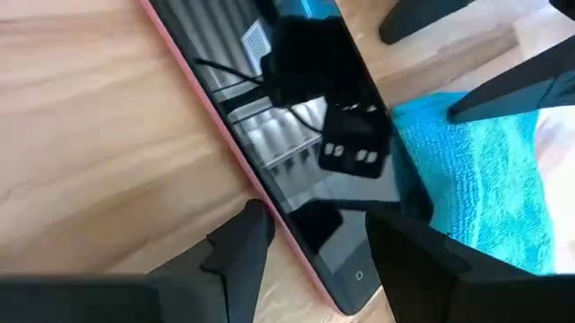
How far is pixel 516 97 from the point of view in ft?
0.391

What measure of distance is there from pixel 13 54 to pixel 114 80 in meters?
0.023

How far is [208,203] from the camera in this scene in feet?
0.321

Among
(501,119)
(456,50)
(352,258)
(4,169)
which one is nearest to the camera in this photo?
(4,169)

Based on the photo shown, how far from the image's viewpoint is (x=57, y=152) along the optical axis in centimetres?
8.0

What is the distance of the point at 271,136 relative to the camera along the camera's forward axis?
107 millimetres

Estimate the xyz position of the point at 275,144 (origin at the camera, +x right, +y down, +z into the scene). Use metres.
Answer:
(-0.004, -0.006, 0.108)

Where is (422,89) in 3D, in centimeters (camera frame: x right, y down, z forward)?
(7.8, -4.1, 16.8)

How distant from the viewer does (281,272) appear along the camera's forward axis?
10.9 cm

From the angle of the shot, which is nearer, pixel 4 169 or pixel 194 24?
pixel 4 169

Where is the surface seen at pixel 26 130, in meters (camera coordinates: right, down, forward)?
(-0.068, -0.008, 0.077)

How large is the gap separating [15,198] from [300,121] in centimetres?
8.7

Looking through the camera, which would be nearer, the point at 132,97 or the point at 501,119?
the point at 132,97

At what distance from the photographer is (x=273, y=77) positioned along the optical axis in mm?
110

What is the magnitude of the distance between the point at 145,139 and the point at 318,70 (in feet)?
0.230

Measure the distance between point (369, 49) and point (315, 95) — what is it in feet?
0.176

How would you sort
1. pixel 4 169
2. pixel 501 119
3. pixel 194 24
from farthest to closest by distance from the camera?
1. pixel 501 119
2. pixel 194 24
3. pixel 4 169

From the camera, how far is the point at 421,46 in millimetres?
173

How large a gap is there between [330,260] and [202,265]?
66 mm

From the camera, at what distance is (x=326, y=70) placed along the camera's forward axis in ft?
0.402

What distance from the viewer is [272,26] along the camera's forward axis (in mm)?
113

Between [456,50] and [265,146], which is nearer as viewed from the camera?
[265,146]

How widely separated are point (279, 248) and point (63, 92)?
0.275 feet
